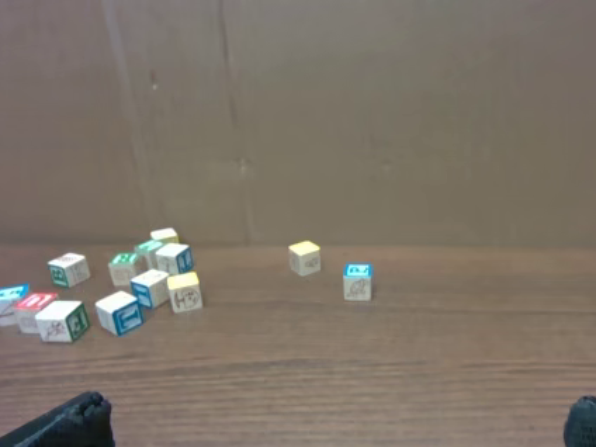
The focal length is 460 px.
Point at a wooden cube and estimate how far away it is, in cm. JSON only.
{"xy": [62, 321], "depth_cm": 43.5}
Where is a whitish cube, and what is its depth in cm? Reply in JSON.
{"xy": [118, 308], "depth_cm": 45.2}
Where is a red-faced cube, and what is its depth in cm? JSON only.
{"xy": [27, 308], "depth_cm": 45.1}
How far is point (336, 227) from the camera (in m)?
0.638
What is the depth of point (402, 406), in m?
0.351
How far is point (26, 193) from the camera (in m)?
0.665
